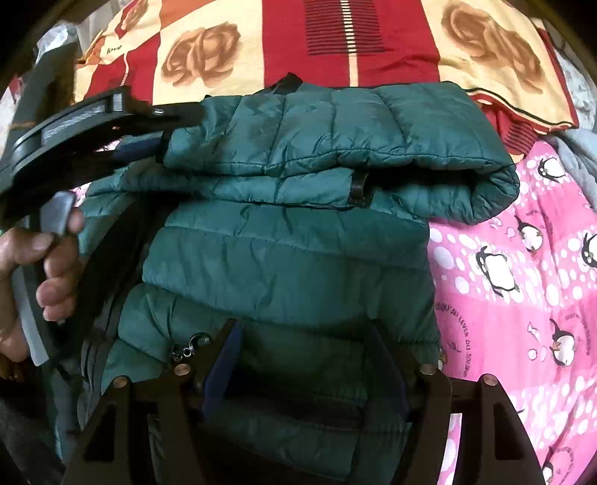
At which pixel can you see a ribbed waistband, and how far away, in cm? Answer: not found
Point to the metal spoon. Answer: not in the image
